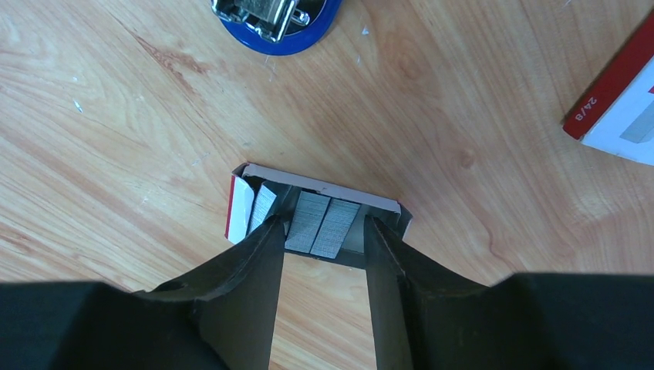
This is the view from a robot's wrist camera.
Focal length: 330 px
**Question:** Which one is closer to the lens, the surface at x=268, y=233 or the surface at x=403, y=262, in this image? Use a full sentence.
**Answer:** Measured from the camera, the closer of the surface at x=268, y=233 and the surface at x=403, y=262 is the surface at x=403, y=262.

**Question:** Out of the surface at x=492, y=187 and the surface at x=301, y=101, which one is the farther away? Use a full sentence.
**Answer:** Of the surface at x=492, y=187 and the surface at x=301, y=101, the one with the larger depth is the surface at x=492, y=187.

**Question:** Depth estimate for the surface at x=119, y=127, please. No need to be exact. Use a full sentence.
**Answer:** Relative to the camera, the surface at x=119, y=127 sits at a depth of 0.13 meters.

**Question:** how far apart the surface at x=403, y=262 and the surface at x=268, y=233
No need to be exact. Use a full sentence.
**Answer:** The distance from the surface at x=403, y=262 to the surface at x=268, y=233 is 0.05 meters.

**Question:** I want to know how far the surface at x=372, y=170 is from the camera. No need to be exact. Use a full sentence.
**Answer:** In camera coordinates, the surface at x=372, y=170 has a depth of 0.14 meters.

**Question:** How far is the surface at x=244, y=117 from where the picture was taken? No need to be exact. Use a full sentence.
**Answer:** Judging by eye, the surface at x=244, y=117 is 0.12 meters from the camera.

